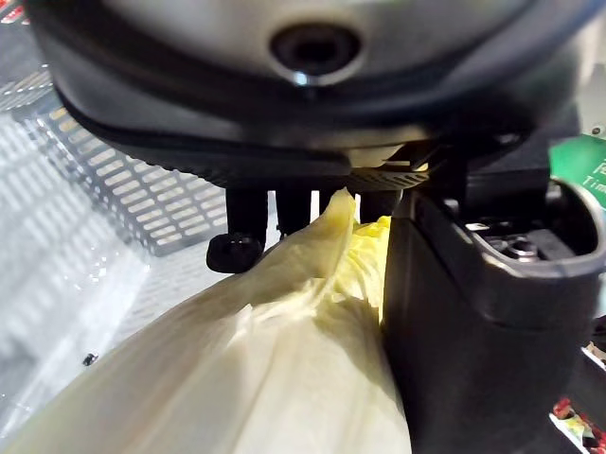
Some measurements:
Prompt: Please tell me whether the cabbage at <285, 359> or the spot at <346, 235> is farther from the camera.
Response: the spot at <346, 235>

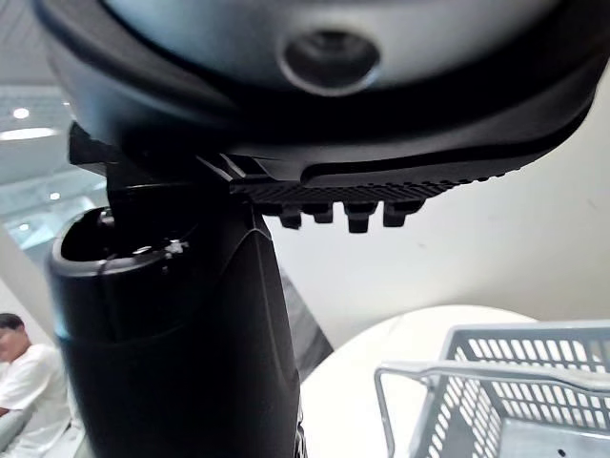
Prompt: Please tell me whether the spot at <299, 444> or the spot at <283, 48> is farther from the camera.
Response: the spot at <299, 444>

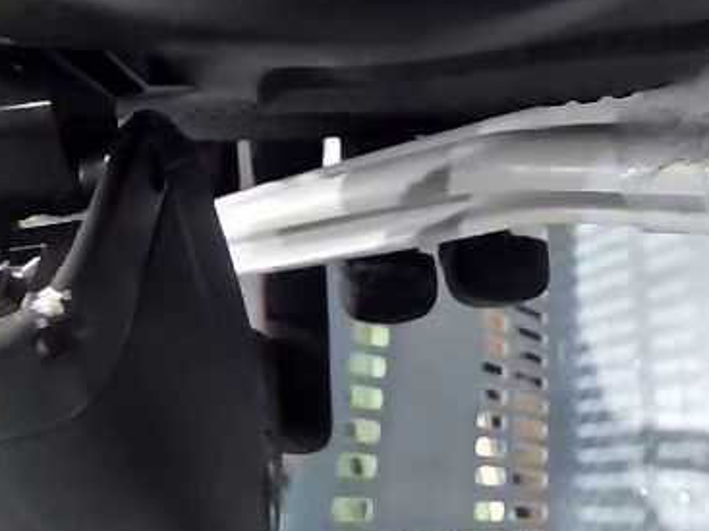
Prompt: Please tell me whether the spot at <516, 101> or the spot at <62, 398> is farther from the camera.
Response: the spot at <516, 101>

